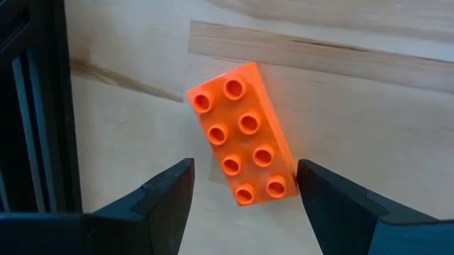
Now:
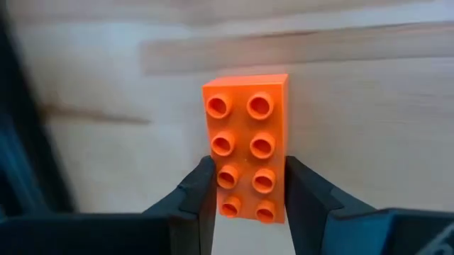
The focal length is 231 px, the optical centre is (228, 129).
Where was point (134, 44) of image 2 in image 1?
[185, 20]
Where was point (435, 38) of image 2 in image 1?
out of view
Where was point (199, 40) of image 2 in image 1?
[254, 32]
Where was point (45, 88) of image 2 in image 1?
[77, 42]
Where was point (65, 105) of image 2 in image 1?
[93, 64]
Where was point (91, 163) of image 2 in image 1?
[105, 127]
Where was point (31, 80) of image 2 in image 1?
[64, 30]
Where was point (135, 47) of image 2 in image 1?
[186, 23]
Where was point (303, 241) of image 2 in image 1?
on the gripper
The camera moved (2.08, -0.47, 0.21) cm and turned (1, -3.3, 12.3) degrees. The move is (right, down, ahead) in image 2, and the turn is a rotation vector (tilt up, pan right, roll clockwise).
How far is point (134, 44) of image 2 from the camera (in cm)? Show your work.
Same point in image 1: (185, 20)
Lens distortion: small
Without the rotation = (185, 20) rotated by (-1, 3.3, -12.3) degrees = (178, 36)
Shift in x = 178 - 134 = 44 px
Pixels from centre = 178 - 228 = -50 px
Depth = (focal length · move right - pixels from centre · move ahead) / shift = (231 · 2.08 - (-50) · 0.21) / 44 = (480.48 - (-10.5)) / 44 = 490.98 / 44 = 11.2 cm
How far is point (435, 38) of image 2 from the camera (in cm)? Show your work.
Same point in image 1: out of view, so can't triangulate
Estimated depth ≈ 7.8 cm
